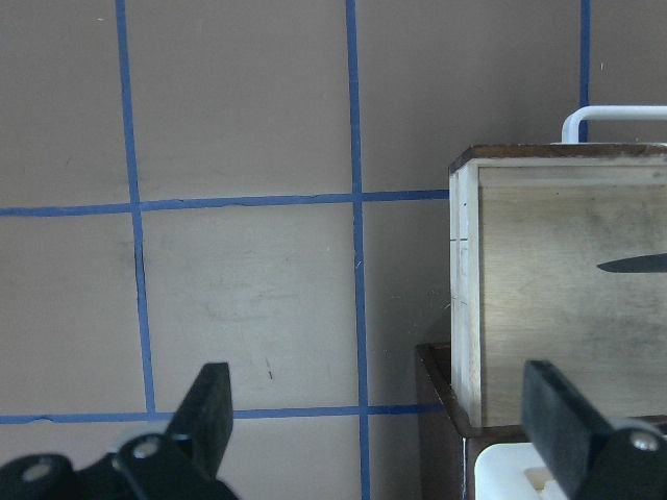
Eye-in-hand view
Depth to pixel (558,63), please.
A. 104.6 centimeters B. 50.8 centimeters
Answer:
B. 50.8 centimeters
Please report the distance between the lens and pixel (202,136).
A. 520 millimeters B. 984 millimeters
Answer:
A. 520 millimeters
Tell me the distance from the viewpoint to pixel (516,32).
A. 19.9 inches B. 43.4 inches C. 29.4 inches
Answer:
A. 19.9 inches
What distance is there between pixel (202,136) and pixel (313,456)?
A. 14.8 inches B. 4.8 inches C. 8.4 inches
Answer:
A. 14.8 inches
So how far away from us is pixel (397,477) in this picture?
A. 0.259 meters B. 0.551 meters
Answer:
B. 0.551 meters
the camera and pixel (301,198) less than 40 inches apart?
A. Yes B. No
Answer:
A. Yes
